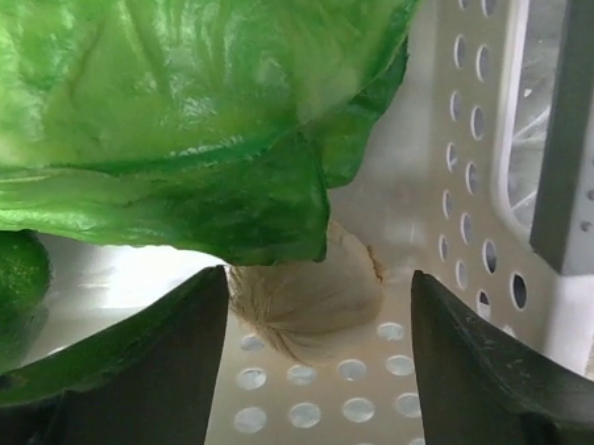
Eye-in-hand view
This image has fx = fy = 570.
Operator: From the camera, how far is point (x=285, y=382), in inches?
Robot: 6.6 in
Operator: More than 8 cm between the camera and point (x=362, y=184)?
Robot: Yes
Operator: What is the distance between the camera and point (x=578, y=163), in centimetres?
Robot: 9.5 cm
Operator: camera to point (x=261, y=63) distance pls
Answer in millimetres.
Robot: 74 mm
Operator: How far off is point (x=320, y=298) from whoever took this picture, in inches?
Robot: 5.9 in
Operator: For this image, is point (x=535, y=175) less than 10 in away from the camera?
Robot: Yes
